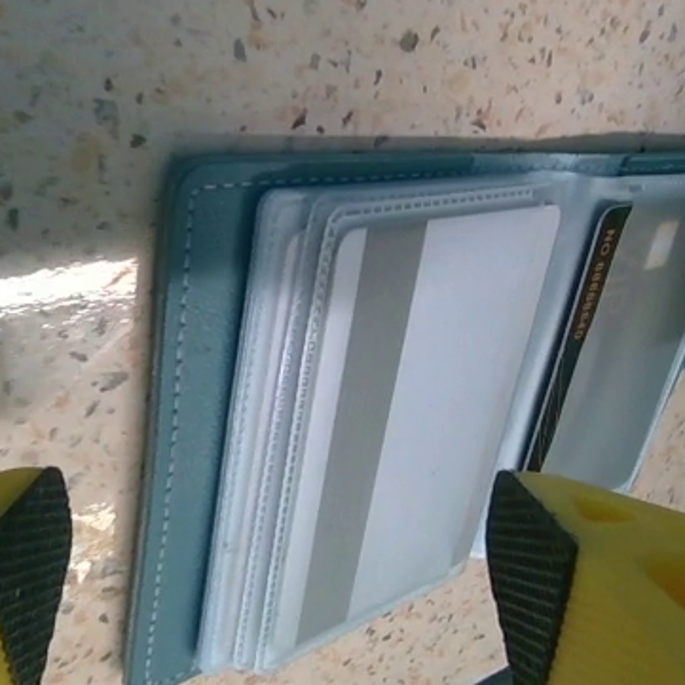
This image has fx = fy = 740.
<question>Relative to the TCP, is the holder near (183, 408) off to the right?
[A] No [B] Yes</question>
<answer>[A]</answer>
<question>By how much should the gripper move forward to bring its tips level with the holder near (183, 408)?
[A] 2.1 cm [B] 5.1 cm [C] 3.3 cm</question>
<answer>[A]</answer>
